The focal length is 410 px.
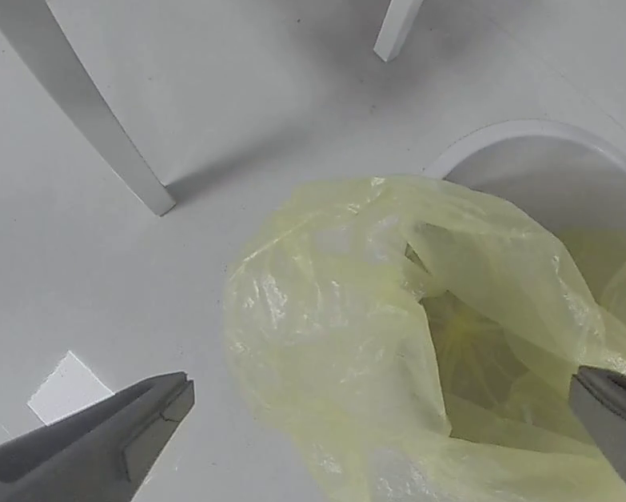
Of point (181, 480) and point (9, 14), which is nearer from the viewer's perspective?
point (9, 14)

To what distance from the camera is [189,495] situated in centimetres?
38.4

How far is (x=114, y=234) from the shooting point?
422 millimetres

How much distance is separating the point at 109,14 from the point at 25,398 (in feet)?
1.52

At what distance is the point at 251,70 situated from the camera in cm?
47.0

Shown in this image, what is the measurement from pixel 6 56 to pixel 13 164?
0.16 metres

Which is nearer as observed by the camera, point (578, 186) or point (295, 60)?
point (578, 186)

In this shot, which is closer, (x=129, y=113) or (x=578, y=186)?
(x=578, y=186)

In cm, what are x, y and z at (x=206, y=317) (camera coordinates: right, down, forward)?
(-10.6, 6.7, 41.7)

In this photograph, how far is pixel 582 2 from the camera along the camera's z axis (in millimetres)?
565

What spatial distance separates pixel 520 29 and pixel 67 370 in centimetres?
74.4

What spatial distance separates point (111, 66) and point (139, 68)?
1.45 inches

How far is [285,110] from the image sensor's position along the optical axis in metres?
0.46

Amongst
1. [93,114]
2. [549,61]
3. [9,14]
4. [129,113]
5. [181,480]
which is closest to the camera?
[9,14]

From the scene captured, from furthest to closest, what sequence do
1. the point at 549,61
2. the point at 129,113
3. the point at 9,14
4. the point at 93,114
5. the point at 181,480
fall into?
the point at 549,61 > the point at 129,113 > the point at 181,480 > the point at 93,114 > the point at 9,14

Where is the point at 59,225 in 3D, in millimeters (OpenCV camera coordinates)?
(-273, -19, 417)

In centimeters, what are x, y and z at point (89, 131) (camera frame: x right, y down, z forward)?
(-14.4, -7.0, 24.3)

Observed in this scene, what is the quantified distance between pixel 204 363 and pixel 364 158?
27.7cm

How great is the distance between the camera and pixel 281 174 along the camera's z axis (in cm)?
45.0

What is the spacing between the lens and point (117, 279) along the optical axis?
41.4 centimetres

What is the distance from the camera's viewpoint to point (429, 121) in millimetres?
482

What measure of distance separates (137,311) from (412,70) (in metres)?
0.43

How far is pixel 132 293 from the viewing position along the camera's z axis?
41.3 cm
